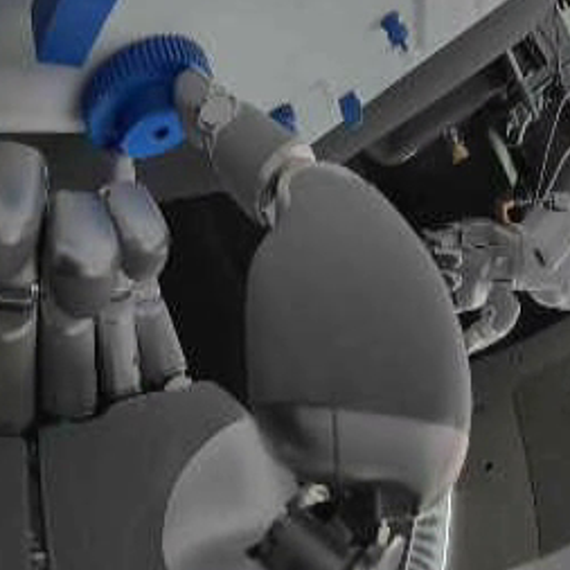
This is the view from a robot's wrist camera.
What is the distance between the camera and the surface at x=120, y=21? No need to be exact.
7 cm

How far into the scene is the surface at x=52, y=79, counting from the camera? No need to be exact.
7 cm

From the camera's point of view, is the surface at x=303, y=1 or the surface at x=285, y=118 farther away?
the surface at x=285, y=118

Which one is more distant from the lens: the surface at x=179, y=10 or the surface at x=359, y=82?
the surface at x=359, y=82

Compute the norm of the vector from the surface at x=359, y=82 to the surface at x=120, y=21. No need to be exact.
23 cm

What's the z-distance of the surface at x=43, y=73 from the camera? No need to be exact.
7 cm

